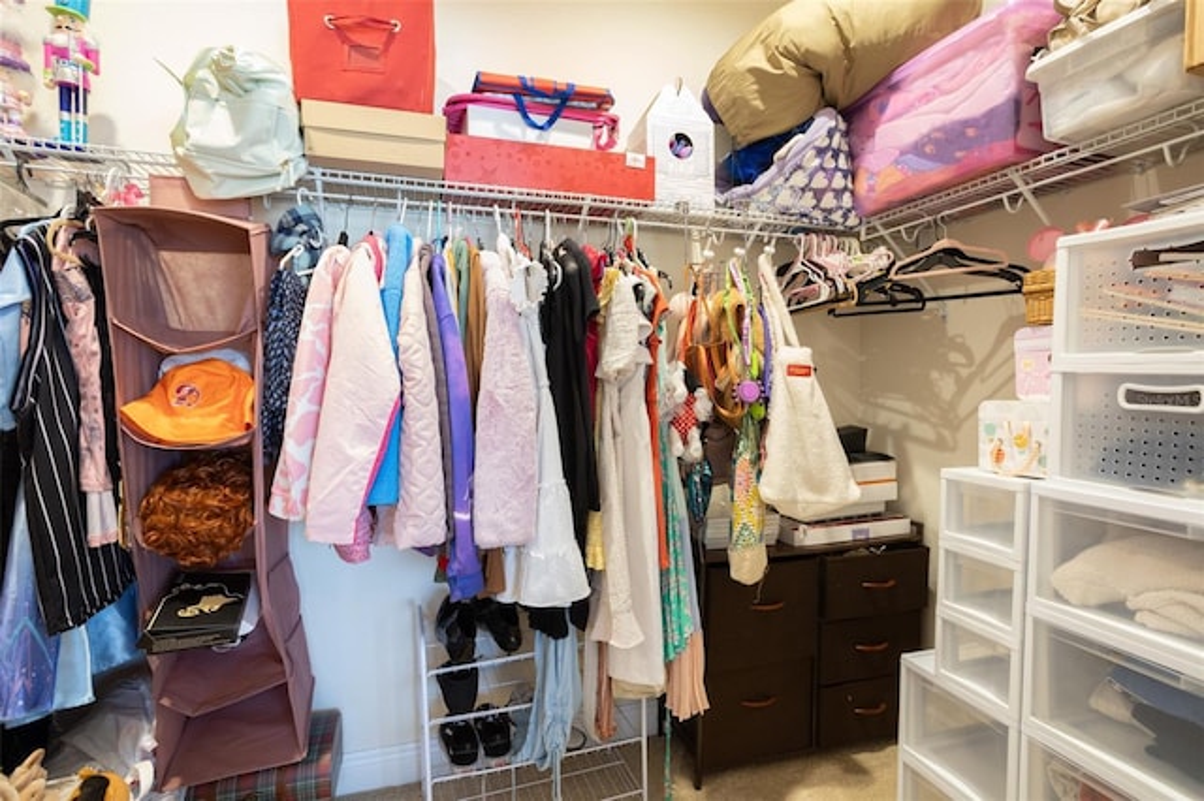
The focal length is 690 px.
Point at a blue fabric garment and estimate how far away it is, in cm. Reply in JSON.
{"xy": [459, 442], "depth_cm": 134.2}
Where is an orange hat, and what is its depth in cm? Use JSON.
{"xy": [196, 405], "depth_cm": 138.8}
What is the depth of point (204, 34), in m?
1.68
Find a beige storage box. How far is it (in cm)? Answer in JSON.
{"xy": [373, 140], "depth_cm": 148.8}
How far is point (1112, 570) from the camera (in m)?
1.14
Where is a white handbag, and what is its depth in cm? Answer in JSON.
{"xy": [798, 424], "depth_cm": 156.2}
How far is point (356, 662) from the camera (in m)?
1.80
